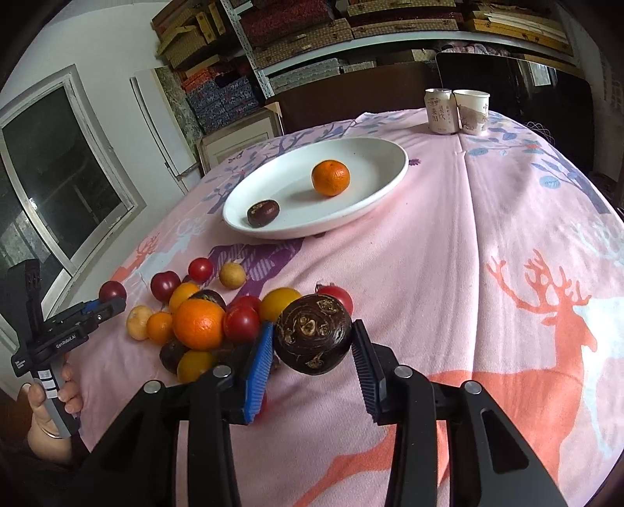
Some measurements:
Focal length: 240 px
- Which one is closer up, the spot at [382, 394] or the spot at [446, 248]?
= spot at [382, 394]
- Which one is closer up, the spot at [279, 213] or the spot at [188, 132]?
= spot at [279, 213]
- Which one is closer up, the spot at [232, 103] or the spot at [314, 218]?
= spot at [314, 218]
